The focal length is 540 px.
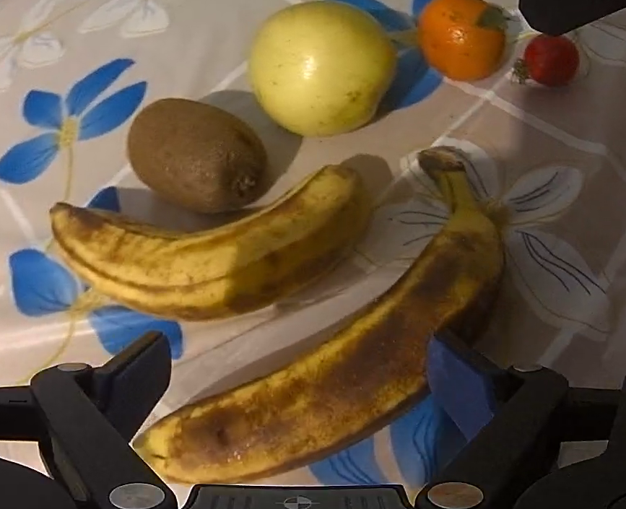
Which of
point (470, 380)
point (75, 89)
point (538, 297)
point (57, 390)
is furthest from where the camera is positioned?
point (75, 89)

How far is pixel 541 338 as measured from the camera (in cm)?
18.3

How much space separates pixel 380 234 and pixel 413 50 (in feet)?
0.347

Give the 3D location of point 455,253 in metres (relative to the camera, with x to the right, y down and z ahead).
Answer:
(0.048, 0.000, 0.179)

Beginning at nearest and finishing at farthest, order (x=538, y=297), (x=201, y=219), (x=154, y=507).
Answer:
1. (x=154, y=507)
2. (x=538, y=297)
3. (x=201, y=219)

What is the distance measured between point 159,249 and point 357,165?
0.094 m

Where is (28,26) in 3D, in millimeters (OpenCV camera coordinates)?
(-227, -179, 360)

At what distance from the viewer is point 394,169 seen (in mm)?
229

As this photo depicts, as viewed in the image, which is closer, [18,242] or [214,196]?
[214,196]

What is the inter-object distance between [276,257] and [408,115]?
10.1cm

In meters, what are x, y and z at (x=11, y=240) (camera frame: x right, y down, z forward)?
(-0.162, -0.005, 0.259)

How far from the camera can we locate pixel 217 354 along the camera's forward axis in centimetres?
20.8

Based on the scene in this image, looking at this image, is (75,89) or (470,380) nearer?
(470,380)

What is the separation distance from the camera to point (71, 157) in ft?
0.905

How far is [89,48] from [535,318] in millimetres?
312

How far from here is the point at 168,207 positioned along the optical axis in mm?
245

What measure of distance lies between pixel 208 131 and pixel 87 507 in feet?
0.569

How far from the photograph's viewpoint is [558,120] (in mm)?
222

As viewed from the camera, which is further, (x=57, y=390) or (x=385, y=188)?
(x=385, y=188)

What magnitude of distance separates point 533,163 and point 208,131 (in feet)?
0.452

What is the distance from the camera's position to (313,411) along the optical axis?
16.2cm

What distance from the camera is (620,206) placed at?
0.647 ft

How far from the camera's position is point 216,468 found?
165mm
